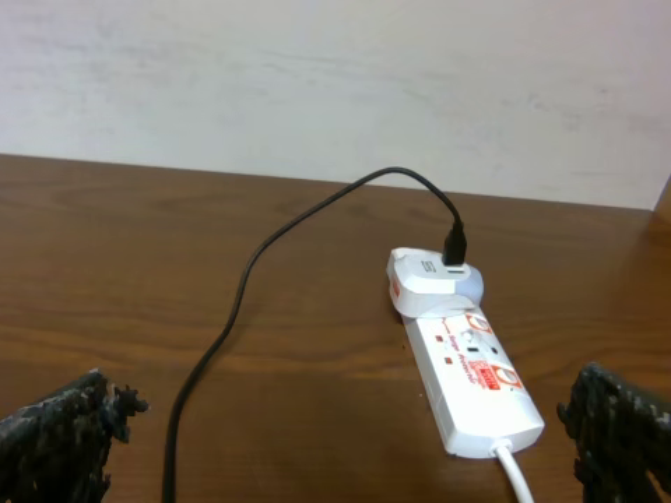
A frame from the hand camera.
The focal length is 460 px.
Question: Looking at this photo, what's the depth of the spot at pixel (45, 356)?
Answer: 30.4 cm.

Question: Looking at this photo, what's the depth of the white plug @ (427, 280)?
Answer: 34.8 cm.

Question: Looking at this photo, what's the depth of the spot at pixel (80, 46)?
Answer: 51.3 cm.

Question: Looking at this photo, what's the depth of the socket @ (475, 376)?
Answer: 30.5 cm.

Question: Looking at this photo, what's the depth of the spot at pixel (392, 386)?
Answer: 32.3 cm.

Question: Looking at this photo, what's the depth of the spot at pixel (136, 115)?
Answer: 55.7 cm.

